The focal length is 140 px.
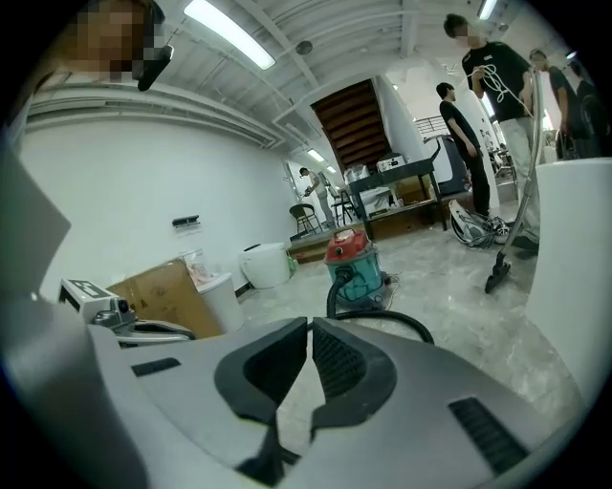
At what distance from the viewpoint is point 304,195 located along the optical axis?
359.3 centimetres

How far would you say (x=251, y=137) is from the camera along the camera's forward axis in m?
2.304

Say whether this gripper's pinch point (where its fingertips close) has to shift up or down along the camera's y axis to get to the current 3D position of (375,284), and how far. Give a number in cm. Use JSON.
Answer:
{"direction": "down", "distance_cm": 16.1}

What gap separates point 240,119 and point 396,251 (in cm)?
297.1

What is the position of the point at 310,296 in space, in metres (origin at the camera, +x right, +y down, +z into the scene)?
(0.017, 0.421, 1.166)

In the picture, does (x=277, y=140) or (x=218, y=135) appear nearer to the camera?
(x=218, y=135)

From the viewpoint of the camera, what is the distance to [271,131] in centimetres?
234.3

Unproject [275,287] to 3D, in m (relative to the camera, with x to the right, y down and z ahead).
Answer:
(-0.373, 0.475, 1.616)

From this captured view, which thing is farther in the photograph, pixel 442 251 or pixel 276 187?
pixel 276 187

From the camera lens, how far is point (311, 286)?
4.431 ft

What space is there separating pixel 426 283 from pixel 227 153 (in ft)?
9.735

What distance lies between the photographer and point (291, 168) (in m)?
3.704

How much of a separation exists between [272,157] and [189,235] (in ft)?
8.959

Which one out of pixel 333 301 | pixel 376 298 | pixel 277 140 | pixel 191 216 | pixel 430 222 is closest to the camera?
pixel 333 301

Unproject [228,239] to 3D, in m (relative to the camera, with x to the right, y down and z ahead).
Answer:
(-1.037, -0.088, 1.732)

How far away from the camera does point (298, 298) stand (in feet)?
3.914

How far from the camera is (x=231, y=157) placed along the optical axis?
2.026 m

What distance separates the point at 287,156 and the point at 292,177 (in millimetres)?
749

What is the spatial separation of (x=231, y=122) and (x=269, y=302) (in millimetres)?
2651

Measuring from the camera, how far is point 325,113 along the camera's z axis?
2326mm

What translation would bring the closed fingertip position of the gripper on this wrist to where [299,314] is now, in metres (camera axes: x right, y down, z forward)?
(-0.052, 0.430, 0.851)

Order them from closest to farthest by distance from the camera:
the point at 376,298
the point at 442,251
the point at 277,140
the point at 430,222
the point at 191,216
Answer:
the point at 376,298
the point at 442,251
the point at 191,216
the point at 430,222
the point at 277,140

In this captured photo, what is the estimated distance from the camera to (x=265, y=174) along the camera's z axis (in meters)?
2.743

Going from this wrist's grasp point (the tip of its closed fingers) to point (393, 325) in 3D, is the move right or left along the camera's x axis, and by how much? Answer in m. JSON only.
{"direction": "right", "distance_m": 0.411}

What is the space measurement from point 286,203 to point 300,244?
1.116m

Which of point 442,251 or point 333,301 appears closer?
point 333,301

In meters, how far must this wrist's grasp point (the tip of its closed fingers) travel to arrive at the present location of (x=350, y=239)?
0.697
